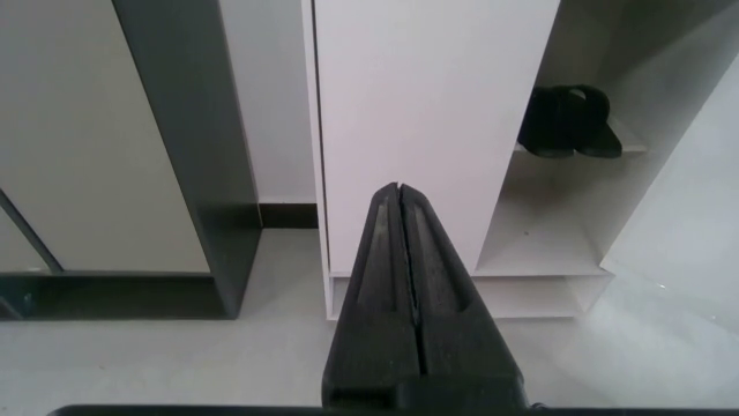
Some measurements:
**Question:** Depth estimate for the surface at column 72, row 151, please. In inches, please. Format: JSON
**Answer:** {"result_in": 19.1}

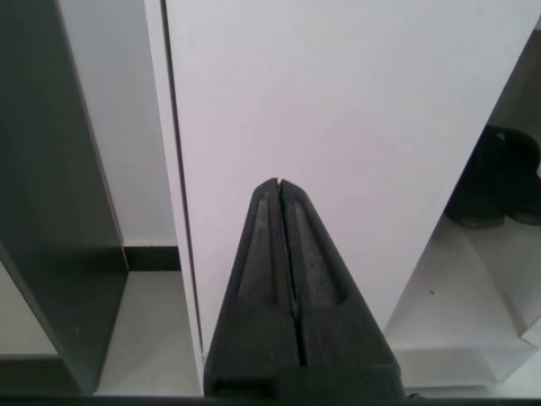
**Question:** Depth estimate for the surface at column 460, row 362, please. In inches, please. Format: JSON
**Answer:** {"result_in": 25.4}

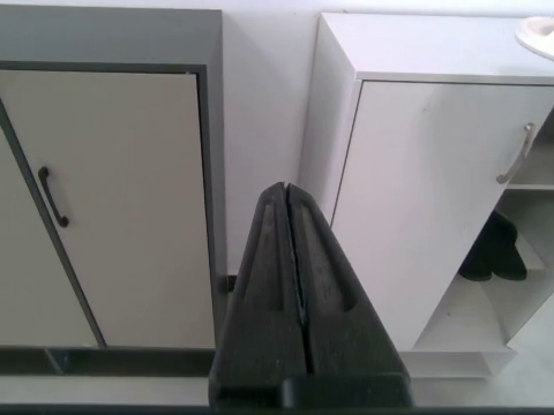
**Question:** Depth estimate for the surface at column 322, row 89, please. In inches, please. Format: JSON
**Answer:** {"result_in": 24.7}

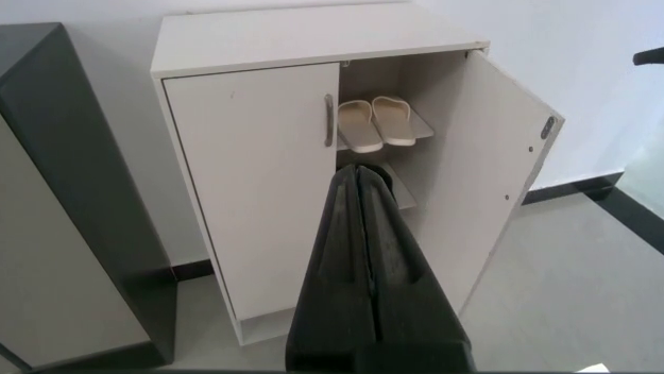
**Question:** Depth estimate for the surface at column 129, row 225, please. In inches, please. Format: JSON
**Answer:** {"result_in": 30.4}

